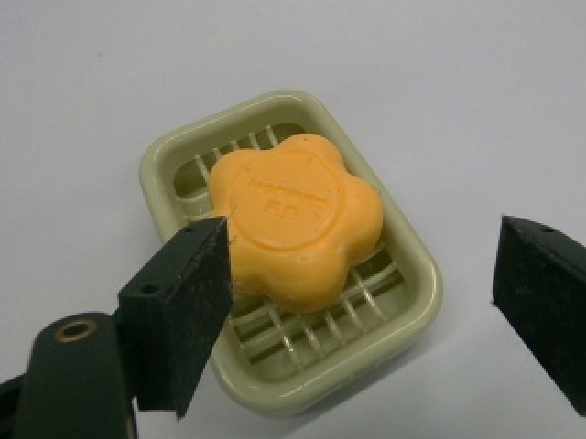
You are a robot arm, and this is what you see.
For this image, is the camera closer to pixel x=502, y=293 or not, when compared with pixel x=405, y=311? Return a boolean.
True

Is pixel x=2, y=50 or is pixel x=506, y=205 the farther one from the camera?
Pixel x=2, y=50.

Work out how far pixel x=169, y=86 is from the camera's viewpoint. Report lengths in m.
About 0.232 meters.

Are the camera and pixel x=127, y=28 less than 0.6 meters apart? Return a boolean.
True

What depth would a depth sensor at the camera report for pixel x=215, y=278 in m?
About 0.087 meters.

